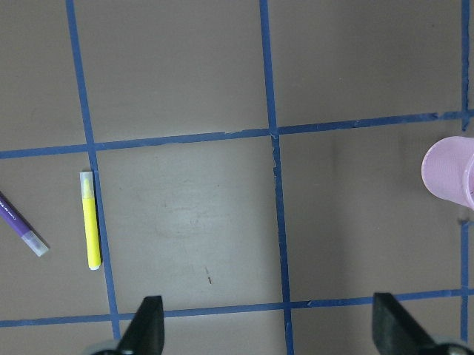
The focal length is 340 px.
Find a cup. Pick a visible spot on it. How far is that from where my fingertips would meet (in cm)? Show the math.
Where the fingertips would meet: at (265, 301), depth ≈ 16.0 cm
Cup: at (451, 172), depth ≈ 37.7 cm
Forward = object depth − fingertip depth = 37.7 − 16.0 = 21.7 cm
Right of the fingertips ≈ 22.1 cm
Down from the fingertips ≈ -6.4 cm
Straight-line distance = √(forward² + right² + down²) = √(21.7² + 22.1² + (-6.4)²) = 31.6 cm
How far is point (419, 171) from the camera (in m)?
0.444
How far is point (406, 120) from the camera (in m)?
0.436
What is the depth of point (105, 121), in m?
0.446
